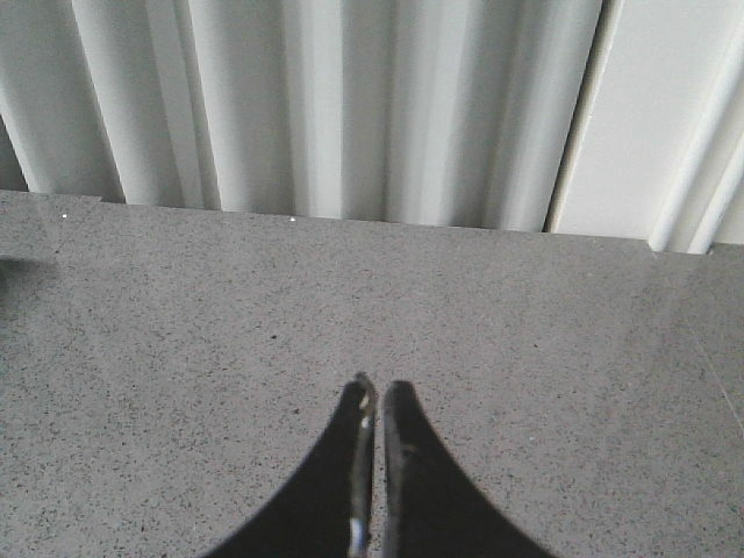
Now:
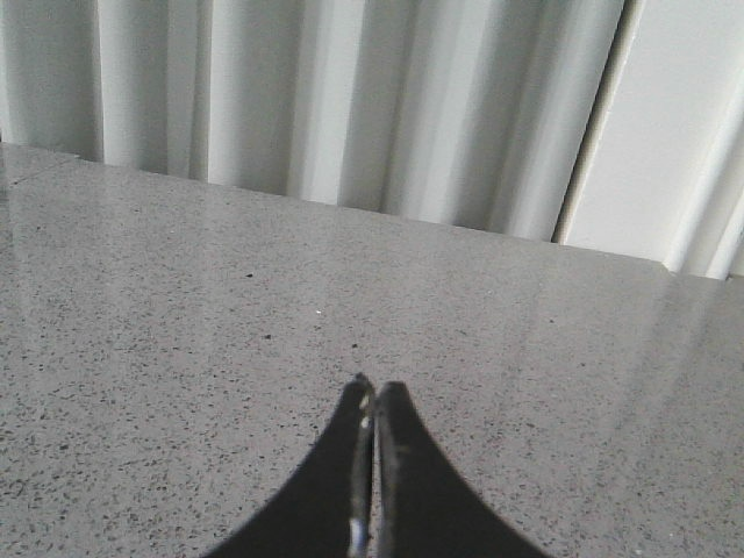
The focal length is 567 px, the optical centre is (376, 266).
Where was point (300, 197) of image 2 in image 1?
[307, 214]
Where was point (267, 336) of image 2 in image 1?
[298, 409]
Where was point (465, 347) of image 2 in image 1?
[462, 390]
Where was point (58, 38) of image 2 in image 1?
[58, 94]
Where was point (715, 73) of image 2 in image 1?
[692, 72]
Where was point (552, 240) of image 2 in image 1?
[543, 229]
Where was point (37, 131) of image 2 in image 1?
[59, 179]
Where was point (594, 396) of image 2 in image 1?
[568, 431]
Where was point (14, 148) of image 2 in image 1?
[43, 199]
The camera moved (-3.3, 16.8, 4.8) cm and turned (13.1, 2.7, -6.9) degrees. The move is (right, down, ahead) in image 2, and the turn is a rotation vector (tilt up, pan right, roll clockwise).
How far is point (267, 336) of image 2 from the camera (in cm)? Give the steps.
In image 1: (298, 409)
Lens distortion: small
Corrected for the turn = (298, 409) rotated by (-13.1, -2.7, 6.9) degrees = (236, 546)
Shift in y = 546 - 336 = 210 px
Pixels from centre = 546 - 266 = 280 px
Depth = (focal length * move down - pixels from centre * move ahead) / shift = (567 * 16.8 - 280 * 4.8) / 210 = (9525.6 - 1344) / 210 = 8181.6 / 210 = 39.0 cm
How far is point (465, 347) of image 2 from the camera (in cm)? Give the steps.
In image 1: (462, 390)
Lens distortion: small
Corrected for the turn = (462, 390) rotated by (-13.1, -2.7, 6.9) degrees = (416, 543)
Shift in y = 543 - 347 = 196 px
Pixels from centre = 543 - 266 = 277 px
Depth = (focal length * move down - pixels from centre * move ahead) / shift = (567 * 16.8 - 277 * 4.8) / 196 = (9525.6 - 1329.6) / 196 = 8196 / 196 = 41.8 cm
